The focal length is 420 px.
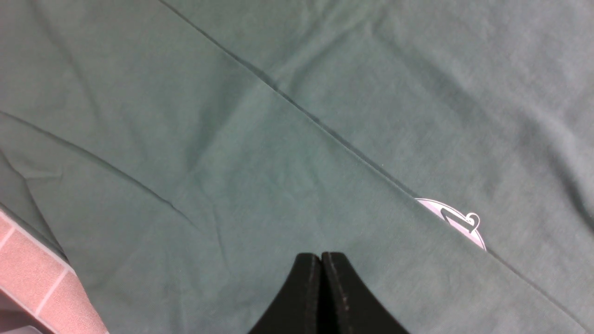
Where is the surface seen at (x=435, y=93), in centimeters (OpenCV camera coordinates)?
(8.3, -5.2, 26.8)

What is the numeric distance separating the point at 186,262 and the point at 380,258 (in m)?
0.126

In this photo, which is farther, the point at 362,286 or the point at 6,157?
the point at 6,157

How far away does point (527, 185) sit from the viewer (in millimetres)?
257

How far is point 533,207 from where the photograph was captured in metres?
0.256

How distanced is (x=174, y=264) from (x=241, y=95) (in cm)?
12.0

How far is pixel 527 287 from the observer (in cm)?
25.3

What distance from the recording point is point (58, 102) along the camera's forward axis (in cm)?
30.2

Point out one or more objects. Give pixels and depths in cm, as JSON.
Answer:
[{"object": "small white printed logo", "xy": [456, 223], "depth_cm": 26.0}]

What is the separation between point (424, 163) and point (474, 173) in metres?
0.030

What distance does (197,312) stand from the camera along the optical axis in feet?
0.898

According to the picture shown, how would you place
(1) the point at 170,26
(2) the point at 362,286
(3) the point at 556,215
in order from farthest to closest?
1. (1) the point at 170,26
2. (3) the point at 556,215
3. (2) the point at 362,286

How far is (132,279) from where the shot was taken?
0.281m

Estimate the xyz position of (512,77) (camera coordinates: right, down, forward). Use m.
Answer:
(0.129, -0.061, 0.264)

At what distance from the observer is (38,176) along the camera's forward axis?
0.972 ft

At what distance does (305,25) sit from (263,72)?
4.2 cm

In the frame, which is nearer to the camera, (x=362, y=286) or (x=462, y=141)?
(x=362, y=286)

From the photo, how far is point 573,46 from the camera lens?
26.2 centimetres
